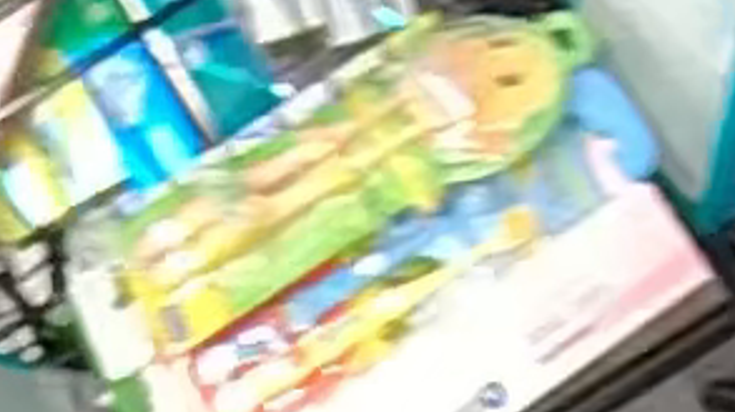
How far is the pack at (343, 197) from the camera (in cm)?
68.1
